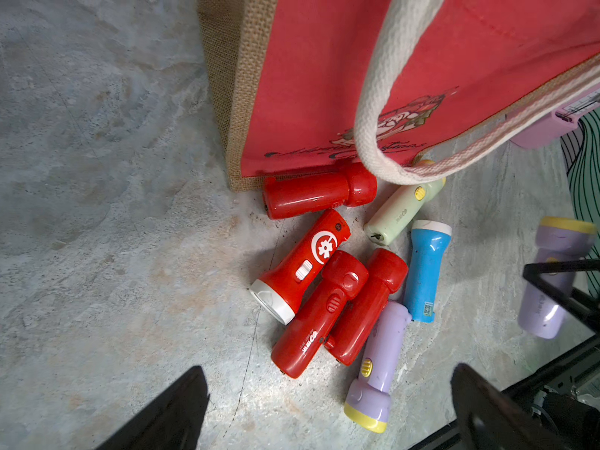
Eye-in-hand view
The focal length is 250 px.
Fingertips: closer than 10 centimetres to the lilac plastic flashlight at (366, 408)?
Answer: no
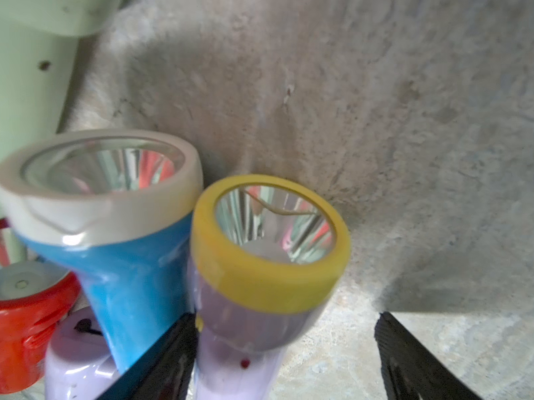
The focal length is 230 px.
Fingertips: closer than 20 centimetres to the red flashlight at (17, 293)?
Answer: yes
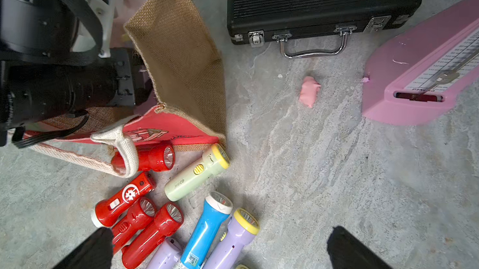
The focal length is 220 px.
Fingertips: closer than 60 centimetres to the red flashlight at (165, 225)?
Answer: yes
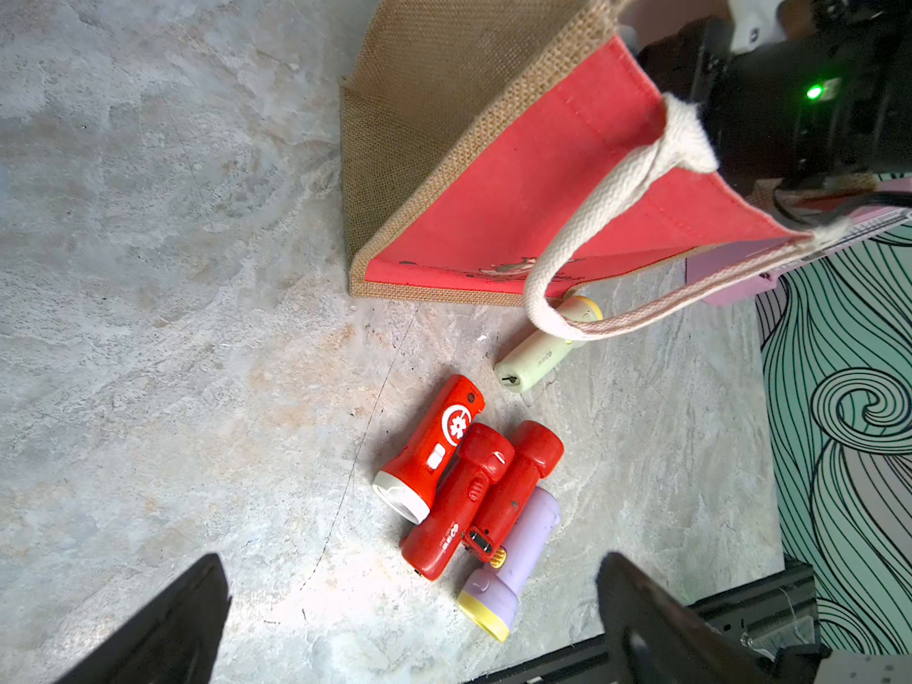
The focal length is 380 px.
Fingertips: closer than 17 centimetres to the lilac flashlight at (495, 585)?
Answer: no
